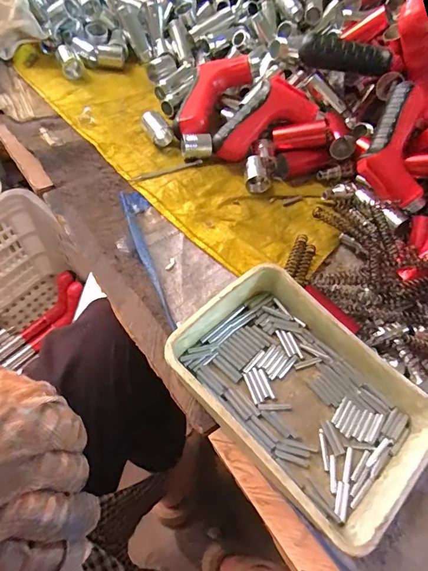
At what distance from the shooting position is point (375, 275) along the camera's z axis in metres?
0.397

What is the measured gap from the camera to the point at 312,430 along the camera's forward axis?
13.08 inches

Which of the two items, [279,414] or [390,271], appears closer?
[279,414]

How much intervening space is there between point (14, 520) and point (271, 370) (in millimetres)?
229

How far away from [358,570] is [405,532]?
5.3 centimetres

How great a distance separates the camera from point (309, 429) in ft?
1.091

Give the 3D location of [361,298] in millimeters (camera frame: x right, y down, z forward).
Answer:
(146, 13, 394)

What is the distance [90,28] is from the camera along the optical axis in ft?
1.771

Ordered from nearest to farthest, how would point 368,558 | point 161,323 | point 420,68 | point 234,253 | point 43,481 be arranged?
1. point 43,481
2. point 368,558
3. point 161,323
4. point 234,253
5. point 420,68

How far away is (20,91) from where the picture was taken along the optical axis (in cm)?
50.5

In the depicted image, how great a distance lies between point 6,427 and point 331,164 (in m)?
0.446

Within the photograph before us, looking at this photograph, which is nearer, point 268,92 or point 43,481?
point 43,481

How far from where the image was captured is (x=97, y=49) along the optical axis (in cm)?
53.6

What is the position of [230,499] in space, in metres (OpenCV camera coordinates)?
(0.036, 0.463, 0.855)

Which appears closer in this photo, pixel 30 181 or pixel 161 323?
pixel 161 323

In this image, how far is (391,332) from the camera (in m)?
0.380

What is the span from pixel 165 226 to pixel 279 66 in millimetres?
280

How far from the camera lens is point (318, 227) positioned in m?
0.448

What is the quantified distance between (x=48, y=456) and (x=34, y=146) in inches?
14.49

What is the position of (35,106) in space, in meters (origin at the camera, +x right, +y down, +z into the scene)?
(-0.223, -0.223, 0.493)

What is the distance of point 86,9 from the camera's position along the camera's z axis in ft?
1.785

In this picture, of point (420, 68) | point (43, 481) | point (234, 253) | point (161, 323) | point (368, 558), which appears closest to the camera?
point (43, 481)

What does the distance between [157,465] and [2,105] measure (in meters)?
0.545
